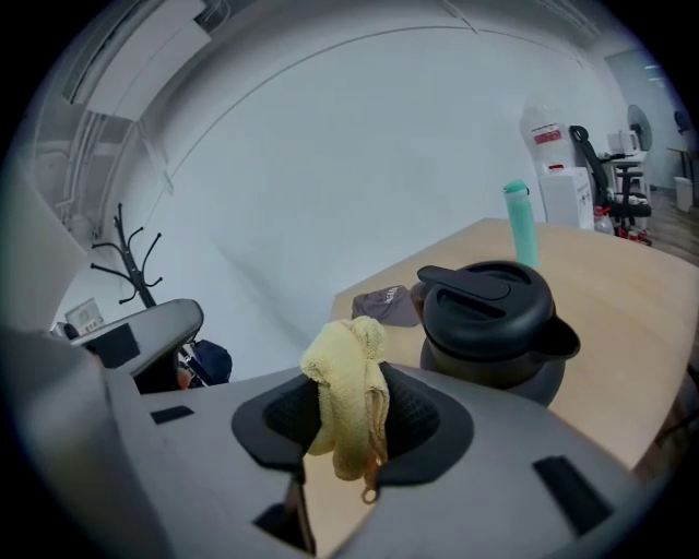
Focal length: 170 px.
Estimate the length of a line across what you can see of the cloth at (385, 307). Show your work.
Physical size: about 10.7 cm
Edges: (385, 288), (385, 323)
Apparent size = 323 - 288 = 35 px
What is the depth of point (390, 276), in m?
0.807
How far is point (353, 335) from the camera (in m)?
0.099
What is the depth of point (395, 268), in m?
0.874
